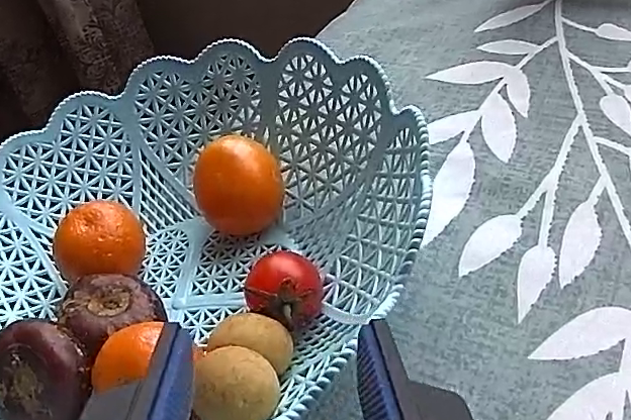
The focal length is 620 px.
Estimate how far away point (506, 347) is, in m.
0.183
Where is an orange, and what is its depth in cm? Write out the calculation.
Position in the image: (238, 173)
Opposite edges: (239, 134), (239, 235)
Size in pixels = 235 - 134 = 101 px
Actual size ≈ 4.1 cm
Depth = focal length * actual size / size in pixels = 620 * 4.1 / 101 = 25.2 cm
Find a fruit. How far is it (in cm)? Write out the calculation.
Position in the image: (97, 236)
Opposite edges: (52, 244), (144, 233)
Size in pixels = sqrt((144 - 52)^2 + (244 - 233)^2) = 93 px
Actual size ≈ 3.8 cm
Depth = focal length * actual size / size in pixels = 620 * 3.8 / 93 = 25.3 cm
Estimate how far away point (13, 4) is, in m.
0.952
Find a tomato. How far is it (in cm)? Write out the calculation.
Position in the image: (282, 282)
Opposite edges: (250, 268), (322, 307)
Size in pixels = sqrt((322 - 250)^2 + (307 - 268)^2) = 82 px
Actual size ≈ 2.7 cm
Depth = focal length * actual size / size in pixels = 620 * 2.7 / 82 = 20.4 cm
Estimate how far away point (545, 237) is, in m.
0.206
